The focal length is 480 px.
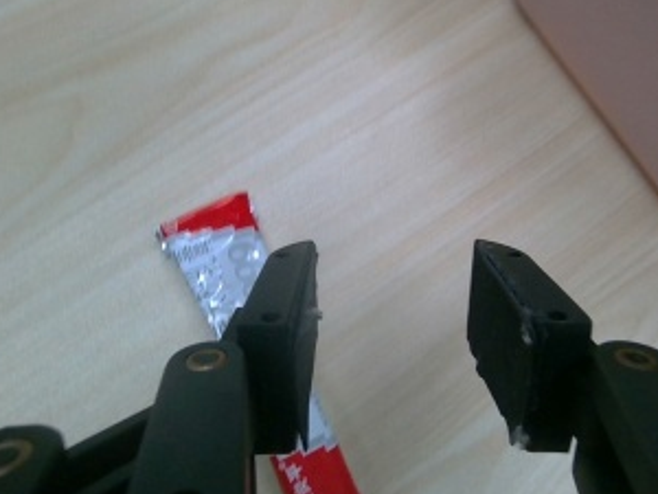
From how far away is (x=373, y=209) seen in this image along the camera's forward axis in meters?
0.177

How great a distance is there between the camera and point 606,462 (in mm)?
63

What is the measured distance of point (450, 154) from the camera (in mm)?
185

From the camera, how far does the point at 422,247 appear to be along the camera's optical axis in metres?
0.177

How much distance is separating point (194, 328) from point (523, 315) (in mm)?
118

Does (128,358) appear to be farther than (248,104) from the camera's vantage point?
No

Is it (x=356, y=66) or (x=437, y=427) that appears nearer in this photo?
(x=437, y=427)

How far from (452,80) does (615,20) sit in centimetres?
6.0

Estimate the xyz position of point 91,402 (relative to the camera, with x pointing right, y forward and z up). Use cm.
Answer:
(-7.6, 15.4, -5.0)

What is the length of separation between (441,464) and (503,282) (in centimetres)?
10.3

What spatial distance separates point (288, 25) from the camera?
0.189 m

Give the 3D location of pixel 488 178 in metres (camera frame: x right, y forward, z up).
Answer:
(0.063, 0.185, 0.027)

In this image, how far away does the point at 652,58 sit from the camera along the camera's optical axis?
160 millimetres

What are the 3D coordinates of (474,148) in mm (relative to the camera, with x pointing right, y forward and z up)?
(58, 187, 39)

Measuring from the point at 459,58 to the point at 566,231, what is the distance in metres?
0.083

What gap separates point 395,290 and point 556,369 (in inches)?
3.98

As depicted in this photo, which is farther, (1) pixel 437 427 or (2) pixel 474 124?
(2) pixel 474 124

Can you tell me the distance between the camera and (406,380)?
6.53 inches

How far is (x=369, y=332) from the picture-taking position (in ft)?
0.552

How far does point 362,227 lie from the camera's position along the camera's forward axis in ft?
0.577

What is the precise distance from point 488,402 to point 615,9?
14.6cm
